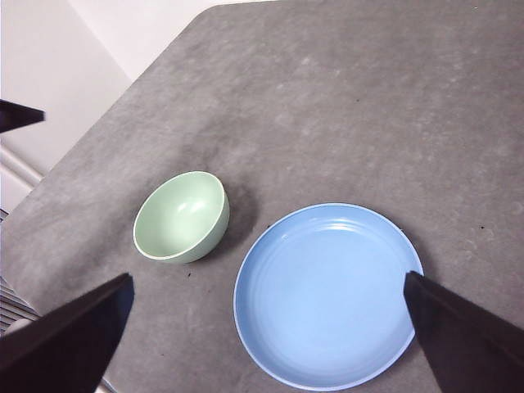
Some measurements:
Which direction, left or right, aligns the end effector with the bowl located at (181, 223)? left
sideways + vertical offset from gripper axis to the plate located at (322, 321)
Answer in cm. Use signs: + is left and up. (-5.6, -18.7)
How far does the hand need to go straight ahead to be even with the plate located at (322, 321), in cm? 20.4
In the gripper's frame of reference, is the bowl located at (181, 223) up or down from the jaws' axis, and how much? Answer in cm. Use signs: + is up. -16.4
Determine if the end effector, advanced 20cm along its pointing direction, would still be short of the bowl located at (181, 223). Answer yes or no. Yes
